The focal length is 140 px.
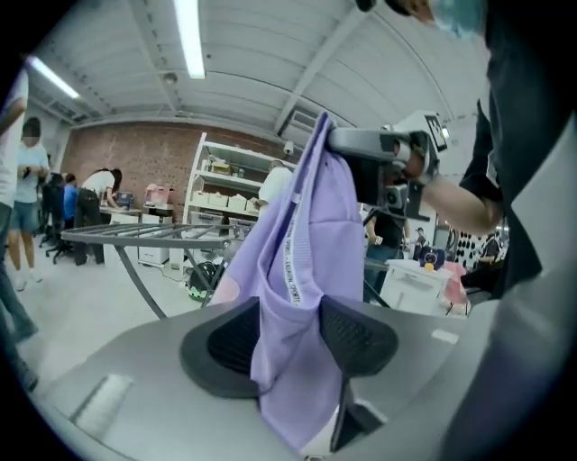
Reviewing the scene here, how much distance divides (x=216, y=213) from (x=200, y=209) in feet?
1.399

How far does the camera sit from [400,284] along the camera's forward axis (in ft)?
3.726

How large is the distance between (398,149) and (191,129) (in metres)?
3.125

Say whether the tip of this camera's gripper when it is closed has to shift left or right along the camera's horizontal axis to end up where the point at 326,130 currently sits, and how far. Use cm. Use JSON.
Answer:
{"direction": "right", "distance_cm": 3.3}

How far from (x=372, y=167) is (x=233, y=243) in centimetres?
29.1

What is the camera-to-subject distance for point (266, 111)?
1.947m

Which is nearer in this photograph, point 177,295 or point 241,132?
point 177,295

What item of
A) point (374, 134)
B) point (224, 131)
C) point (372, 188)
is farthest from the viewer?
point (224, 131)

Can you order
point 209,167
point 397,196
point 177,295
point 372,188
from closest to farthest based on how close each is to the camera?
point 397,196 → point 372,188 → point 177,295 → point 209,167

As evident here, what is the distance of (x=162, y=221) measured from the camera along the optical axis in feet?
5.079

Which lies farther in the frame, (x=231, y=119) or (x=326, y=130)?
(x=231, y=119)

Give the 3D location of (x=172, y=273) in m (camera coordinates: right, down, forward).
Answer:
(-1.602, 0.596, 1.520)

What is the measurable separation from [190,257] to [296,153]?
9.027 ft

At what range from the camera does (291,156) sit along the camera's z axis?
2.592 m

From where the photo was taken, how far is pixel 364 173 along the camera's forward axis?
0.170m

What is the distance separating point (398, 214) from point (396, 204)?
18 mm

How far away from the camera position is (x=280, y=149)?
2.517 metres

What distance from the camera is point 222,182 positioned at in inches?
75.78

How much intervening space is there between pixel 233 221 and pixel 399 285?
2108 mm

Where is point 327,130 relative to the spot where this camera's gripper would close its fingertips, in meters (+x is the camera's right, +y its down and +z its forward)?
(0.034, -0.159, 0.011)

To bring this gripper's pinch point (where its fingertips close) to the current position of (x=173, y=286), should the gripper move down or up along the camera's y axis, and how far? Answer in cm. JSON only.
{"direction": "down", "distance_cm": 61.2}

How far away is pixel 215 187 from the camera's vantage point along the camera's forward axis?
214.3cm

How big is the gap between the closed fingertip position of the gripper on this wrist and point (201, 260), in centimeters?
197.5

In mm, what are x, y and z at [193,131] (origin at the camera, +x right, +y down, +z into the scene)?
(-1727, -1817, 1869)

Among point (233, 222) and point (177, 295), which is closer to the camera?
point (177, 295)

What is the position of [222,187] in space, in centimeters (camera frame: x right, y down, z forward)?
(-113.8, -75.0, 218.3)

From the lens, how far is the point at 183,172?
1.939 m
